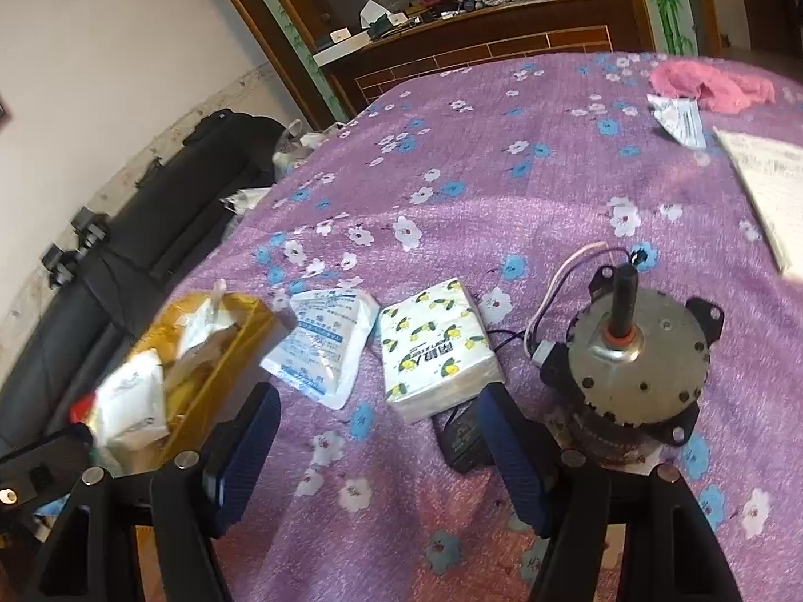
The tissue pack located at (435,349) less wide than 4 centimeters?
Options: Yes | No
No
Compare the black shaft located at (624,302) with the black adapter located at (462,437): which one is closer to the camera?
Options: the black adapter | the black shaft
the black shaft
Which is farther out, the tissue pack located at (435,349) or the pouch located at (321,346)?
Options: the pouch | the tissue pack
the pouch
